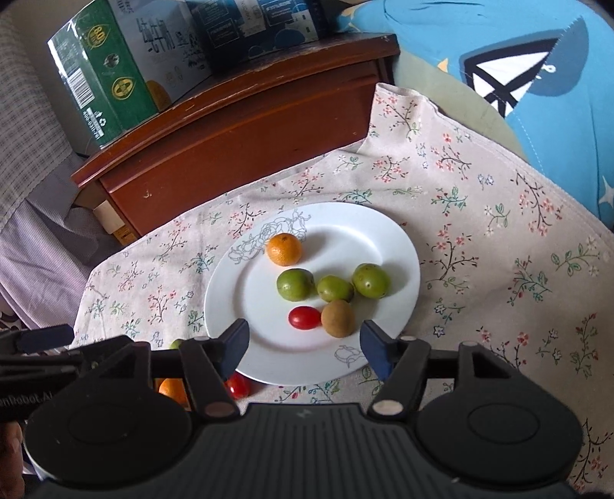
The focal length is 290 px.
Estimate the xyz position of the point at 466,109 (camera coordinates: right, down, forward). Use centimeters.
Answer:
(15.2, -13.9, 20.9)

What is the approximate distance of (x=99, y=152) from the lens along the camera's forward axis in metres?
0.303

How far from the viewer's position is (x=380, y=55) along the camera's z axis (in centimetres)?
28.1

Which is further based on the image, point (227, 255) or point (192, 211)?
point (192, 211)

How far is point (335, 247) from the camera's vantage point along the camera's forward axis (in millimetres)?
281

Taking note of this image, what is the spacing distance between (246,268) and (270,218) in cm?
6.7

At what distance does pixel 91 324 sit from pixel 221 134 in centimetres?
33.0

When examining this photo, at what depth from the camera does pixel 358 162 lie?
354 millimetres

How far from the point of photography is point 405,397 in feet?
0.199

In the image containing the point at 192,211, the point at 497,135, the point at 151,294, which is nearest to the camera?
the point at 497,135

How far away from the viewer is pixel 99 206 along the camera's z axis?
48.3 centimetres

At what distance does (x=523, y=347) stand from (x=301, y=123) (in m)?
0.350

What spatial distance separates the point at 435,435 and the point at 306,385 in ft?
0.501

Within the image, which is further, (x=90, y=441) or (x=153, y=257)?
(x=153, y=257)

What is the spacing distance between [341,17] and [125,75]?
383mm

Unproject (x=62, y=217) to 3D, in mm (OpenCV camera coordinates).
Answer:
(-491, -83, 425)

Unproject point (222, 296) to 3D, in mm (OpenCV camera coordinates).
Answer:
(-79, 37, 271)

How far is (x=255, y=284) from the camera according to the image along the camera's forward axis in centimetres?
27.8

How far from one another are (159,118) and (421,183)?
323 mm

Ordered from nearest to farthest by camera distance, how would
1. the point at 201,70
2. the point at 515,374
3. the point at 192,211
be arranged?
the point at 515,374 → the point at 192,211 → the point at 201,70

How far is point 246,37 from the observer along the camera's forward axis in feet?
1.370

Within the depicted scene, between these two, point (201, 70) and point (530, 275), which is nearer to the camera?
point (530, 275)

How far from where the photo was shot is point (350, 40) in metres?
0.278
